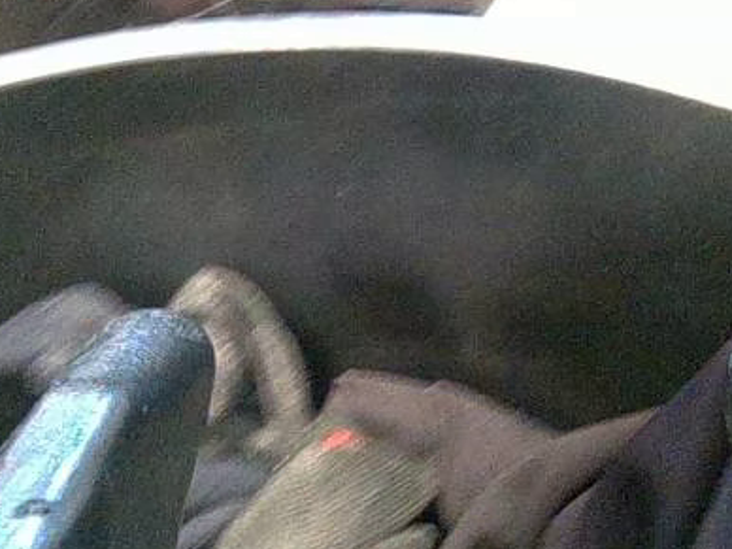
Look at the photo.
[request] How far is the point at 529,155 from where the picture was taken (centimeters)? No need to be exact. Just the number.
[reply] 15
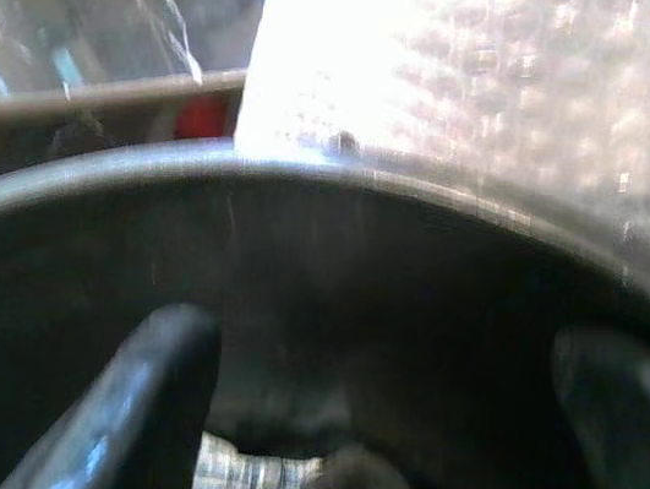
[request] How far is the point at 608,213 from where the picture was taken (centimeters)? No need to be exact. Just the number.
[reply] 11
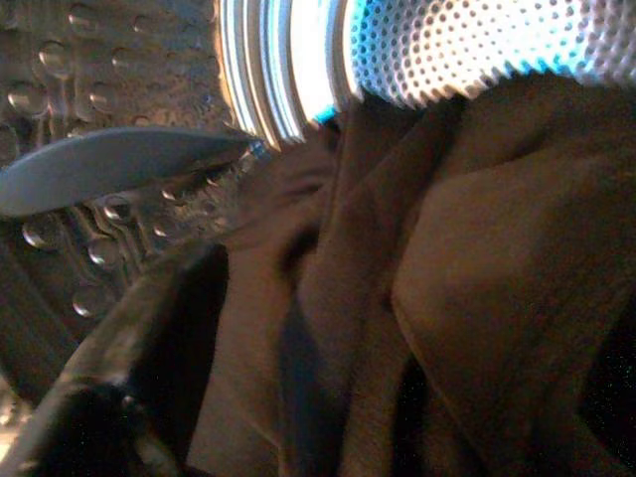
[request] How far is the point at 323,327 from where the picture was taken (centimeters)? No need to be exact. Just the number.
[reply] 9
